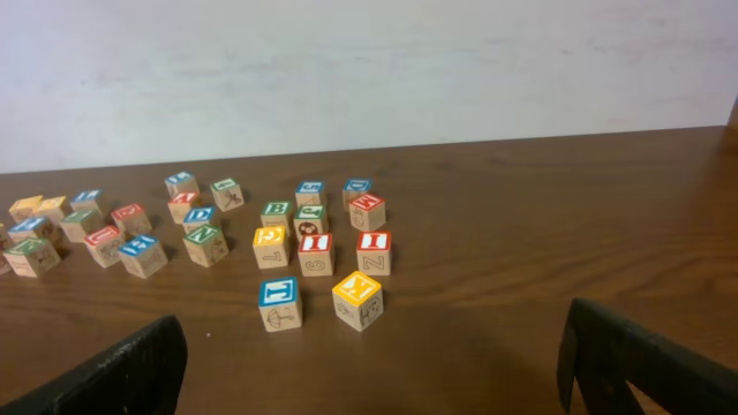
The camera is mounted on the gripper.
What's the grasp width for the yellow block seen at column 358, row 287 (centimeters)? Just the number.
3
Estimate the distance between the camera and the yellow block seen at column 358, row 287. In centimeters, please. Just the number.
30
